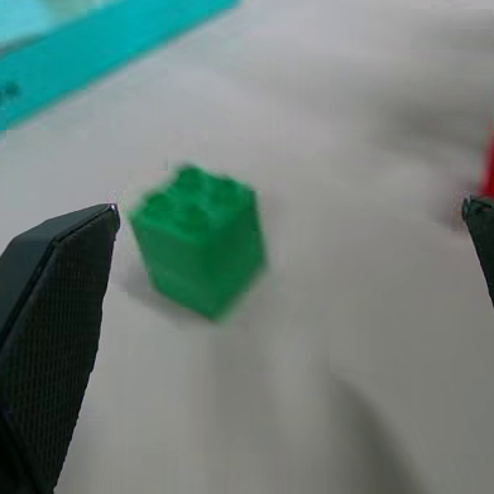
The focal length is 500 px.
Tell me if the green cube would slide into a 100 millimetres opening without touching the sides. yes
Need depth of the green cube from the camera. 146 millimetres
